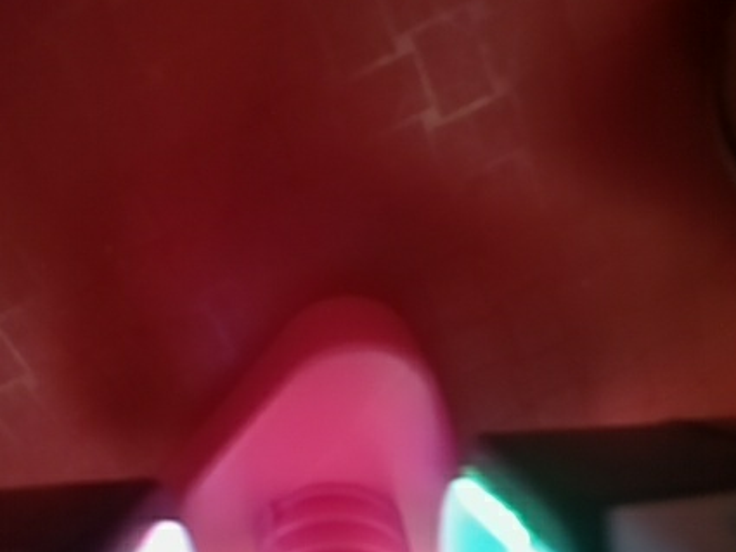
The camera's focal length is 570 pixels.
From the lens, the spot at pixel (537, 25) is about 0.060 m away.
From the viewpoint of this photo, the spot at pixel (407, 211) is 0.066 m away.
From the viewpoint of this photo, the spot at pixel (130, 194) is 0.060 m away.
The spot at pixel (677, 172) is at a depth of 0.069 m.
